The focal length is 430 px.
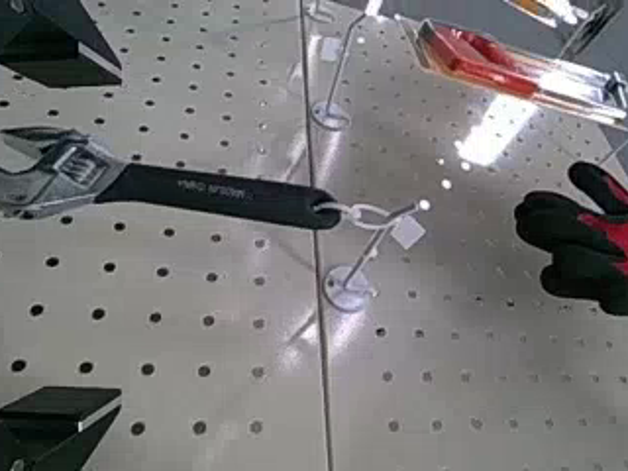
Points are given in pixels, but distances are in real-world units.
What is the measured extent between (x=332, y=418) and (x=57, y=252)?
0.593 feet

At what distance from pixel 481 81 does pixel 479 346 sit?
197 mm

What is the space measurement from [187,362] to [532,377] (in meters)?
0.236

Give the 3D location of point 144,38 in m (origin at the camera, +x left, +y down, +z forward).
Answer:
(0.145, -0.170, 0.368)

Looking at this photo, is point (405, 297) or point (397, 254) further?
point (397, 254)

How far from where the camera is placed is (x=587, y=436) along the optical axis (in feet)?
0.916

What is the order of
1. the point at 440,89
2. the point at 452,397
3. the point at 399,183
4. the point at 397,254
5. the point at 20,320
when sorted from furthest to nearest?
the point at 440,89 > the point at 399,183 > the point at 397,254 > the point at 452,397 > the point at 20,320

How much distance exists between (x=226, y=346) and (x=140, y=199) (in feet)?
0.334

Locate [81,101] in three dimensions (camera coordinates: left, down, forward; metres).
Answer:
(0.166, -0.097, 0.308)

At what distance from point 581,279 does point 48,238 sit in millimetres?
302

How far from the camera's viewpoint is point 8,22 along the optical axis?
0.086 m

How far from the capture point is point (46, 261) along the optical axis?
23.8 cm

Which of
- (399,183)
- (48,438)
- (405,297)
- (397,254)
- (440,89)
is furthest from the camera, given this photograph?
(440,89)

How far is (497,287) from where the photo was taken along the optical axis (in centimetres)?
33.1

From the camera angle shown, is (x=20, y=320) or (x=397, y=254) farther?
(x=397, y=254)

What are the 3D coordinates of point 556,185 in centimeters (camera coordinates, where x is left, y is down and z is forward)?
(-25.5, -5.3, 43.7)

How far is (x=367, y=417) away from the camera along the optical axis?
243mm

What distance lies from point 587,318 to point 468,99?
27.1 centimetres

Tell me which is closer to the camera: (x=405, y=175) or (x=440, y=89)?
(x=405, y=175)

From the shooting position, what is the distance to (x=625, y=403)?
12.00 inches

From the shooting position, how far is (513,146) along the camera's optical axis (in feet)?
1.491

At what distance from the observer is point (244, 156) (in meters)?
0.327

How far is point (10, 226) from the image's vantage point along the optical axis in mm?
242
